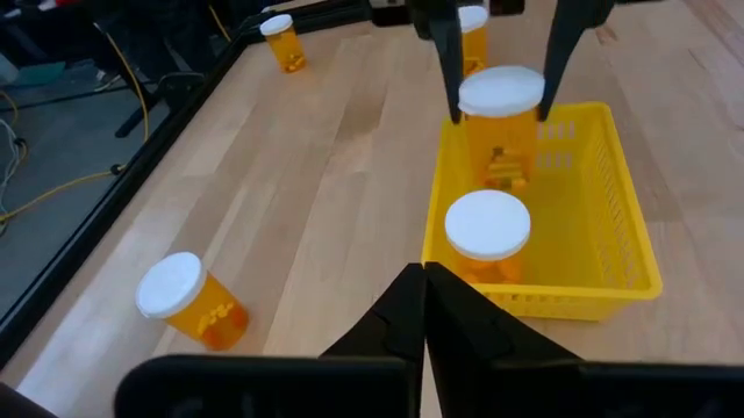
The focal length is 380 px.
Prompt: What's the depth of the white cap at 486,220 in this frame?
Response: About 20.4 centimeters.

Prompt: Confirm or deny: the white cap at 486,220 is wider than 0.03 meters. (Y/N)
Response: Y.

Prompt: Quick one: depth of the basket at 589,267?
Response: Depth: 23.9 centimeters.

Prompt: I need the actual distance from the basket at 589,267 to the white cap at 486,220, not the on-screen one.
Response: Somewhere around 9.0 centimeters.

